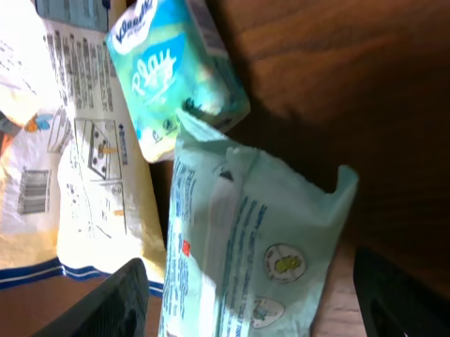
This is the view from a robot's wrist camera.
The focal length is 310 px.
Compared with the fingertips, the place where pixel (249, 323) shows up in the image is lower.
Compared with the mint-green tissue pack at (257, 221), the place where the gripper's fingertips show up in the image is lower.
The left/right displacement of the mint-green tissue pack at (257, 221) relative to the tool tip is 5 millimetres to the right.
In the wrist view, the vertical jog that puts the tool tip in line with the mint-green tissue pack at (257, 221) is 22 millimetres up.
